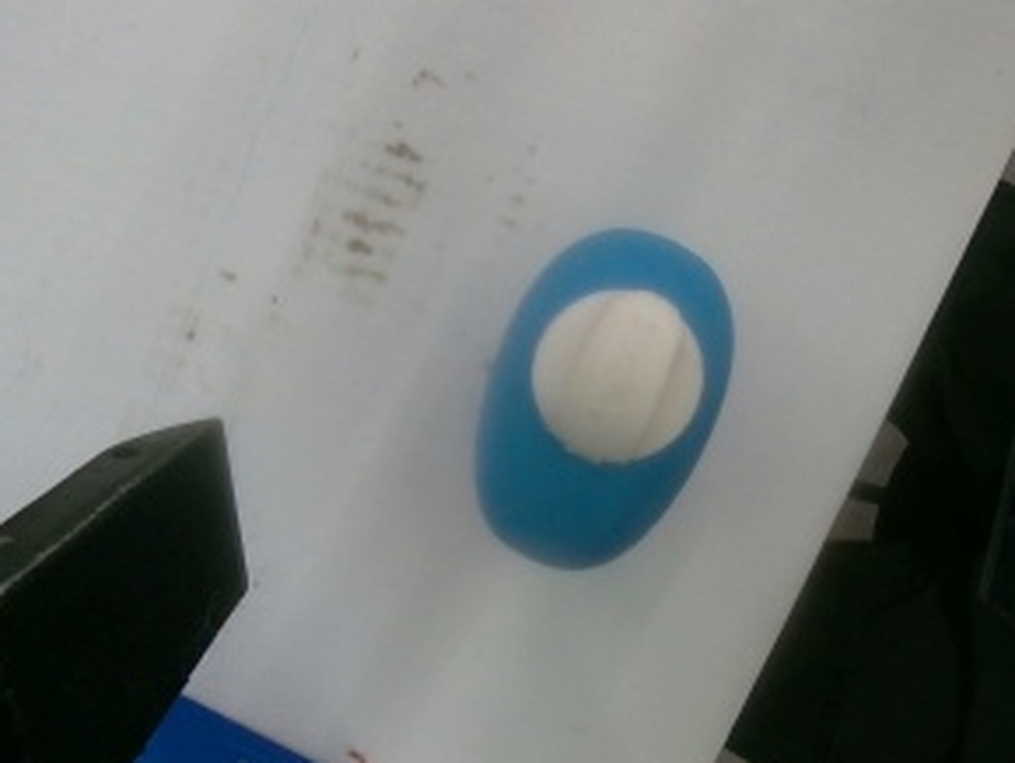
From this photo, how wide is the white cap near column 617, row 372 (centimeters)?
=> 3.2 centimeters.
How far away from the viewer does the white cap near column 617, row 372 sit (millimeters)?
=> 139 millimeters.
